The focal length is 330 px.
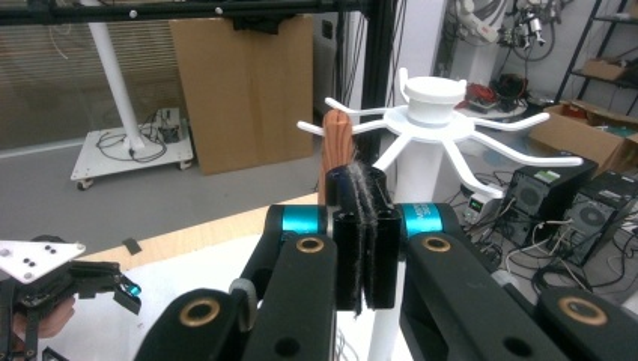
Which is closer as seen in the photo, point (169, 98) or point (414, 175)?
point (414, 175)

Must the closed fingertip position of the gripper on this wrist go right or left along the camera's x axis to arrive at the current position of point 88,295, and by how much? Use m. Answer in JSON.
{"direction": "left", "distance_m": 0.296}

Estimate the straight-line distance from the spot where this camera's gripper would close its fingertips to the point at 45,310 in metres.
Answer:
0.43

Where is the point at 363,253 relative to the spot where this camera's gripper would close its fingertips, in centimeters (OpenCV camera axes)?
(0.3, 1.3, -2.7)

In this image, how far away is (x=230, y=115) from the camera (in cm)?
186.6

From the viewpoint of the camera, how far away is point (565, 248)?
1.43 meters

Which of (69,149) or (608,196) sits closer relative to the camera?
(608,196)

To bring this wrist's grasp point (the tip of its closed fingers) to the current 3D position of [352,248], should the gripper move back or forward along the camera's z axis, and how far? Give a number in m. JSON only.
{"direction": "back", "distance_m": 0.028}

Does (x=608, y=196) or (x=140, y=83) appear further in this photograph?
(x=140, y=83)

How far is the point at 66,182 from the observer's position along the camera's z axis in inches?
75.70

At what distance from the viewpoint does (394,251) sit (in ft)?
0.28

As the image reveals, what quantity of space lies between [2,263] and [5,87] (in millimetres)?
2437

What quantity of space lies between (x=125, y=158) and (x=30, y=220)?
0.56m

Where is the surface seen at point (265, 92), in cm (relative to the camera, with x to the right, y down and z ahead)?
(-30.7, -49.7, 186.4)

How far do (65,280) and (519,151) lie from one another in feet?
8.42

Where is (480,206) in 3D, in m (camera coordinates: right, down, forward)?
(0.773, 0.131, 1.563)

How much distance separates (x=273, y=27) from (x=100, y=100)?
1461 millimetres

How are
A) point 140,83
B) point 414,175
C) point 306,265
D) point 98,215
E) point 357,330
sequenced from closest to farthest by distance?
1. point 306,265
2. point 414,175
3. point 357,330
4. point 98,215
5. point 140,83

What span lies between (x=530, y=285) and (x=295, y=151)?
4.764 feet

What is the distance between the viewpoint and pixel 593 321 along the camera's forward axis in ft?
0.17

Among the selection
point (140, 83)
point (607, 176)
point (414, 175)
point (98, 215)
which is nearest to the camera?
point (414, 175)

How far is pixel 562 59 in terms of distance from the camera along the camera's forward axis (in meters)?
2.53

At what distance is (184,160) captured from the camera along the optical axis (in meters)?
2.00

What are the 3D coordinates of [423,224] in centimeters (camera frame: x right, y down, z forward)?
(2.7, 1.2, 8.4)

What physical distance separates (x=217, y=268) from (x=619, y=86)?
2948mm

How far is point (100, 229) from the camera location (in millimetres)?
1592

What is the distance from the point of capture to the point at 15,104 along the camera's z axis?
6.830 feet
